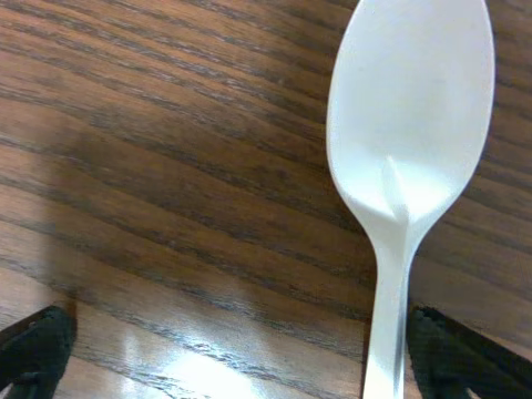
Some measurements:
**Question:** fingertips to the white spoon, full move in tool frame pls
I need it in centimetres. Just the number. Count left and up and forward as positive.
**Answer:** (-4.0, +5.8, +1.2)

